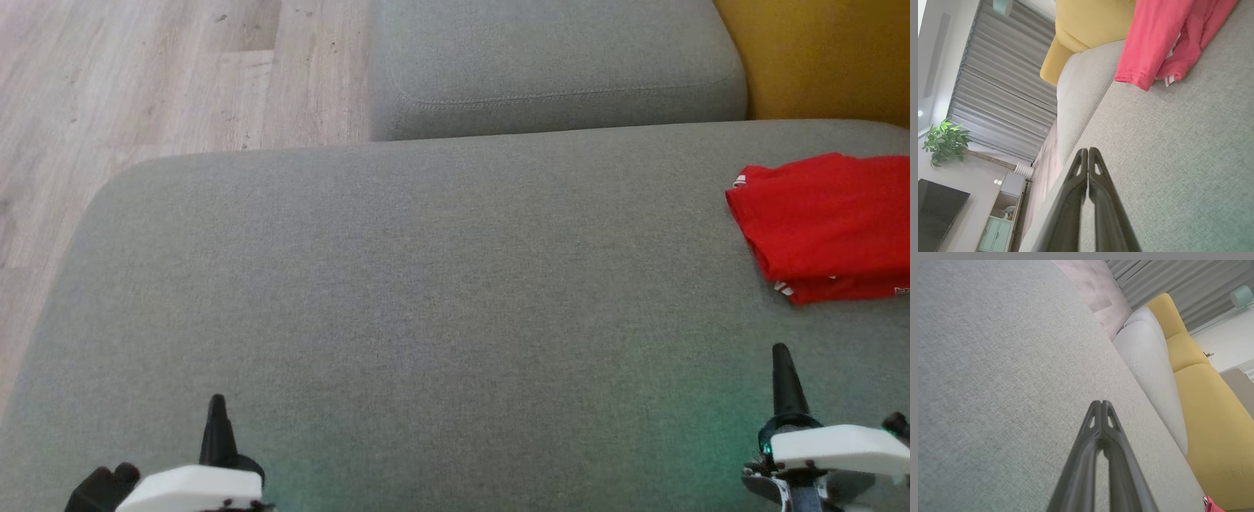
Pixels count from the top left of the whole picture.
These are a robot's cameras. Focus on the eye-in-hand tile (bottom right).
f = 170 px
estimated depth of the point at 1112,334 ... 167.7 centimeters.
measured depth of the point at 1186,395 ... 118.8 centimeters.
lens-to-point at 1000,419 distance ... 13.8 centimeters.
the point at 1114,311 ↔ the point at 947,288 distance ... 218.5 centimeters.
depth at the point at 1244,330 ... 200.6 centimeters.
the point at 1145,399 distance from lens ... 41.5 centimeters.
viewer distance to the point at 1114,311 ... 211.7 centimeters.
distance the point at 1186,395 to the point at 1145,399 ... 97.3 centimeters.
